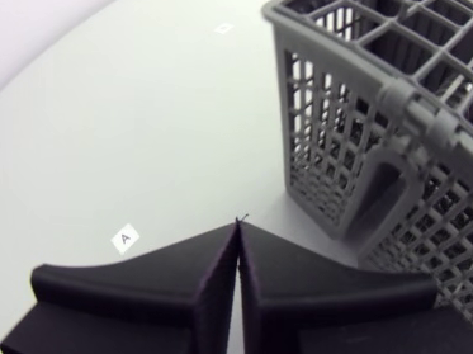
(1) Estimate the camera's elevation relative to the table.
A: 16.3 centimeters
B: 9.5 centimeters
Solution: A
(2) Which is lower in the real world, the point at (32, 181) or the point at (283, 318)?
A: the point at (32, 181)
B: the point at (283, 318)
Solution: A
